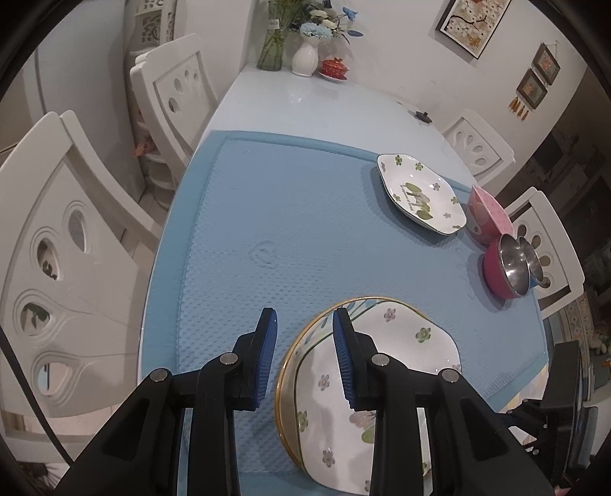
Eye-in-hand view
[request] Tell me the distance from the viewpoint to the surface at (372, 133). Report lengths in centimeters.
[reply] 50.5 centimeters
[request] Give me the range from the camera to the red pot located at (334, 68). Report lengths in centimeters.
[reply] 64.2 centimeters
[request] More than 60 centimeters between the camera and the surface at (456, 279)? Reply YES or NO.
[reply] NO
[request] Depth reading at the magenta steel-lined bowl located at (503, 267)? Report lengths in centimeters.
[reply] 27.4 centimeters
[request] From this vantage point, how far off is the pink bowl located at (488, 213)? Report lengths in centimeters.
[reply] 32.0 centimeters
[request] is the surface at (366, 213) closer than 60 centimeters to the camera
Reply YES or NO.
[reply] YES
[request] Does the surface at (491, 341) or the surface at (146, 408) sit farther from the camera?
[reply] the surface at (491, 341)
